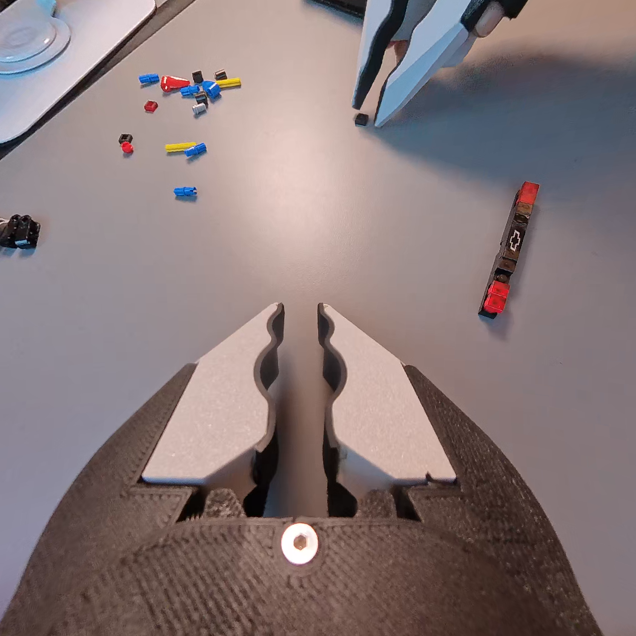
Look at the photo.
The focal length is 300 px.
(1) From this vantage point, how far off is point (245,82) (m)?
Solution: ~0.259 m.
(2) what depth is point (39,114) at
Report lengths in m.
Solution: ~0.250 m.
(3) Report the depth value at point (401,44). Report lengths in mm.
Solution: ~228 mm.
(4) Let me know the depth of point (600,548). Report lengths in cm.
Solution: ~12.1 cm.
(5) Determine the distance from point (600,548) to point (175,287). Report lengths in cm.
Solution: ~23.4 cm.
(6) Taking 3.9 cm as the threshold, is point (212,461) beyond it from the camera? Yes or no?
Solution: Yes.
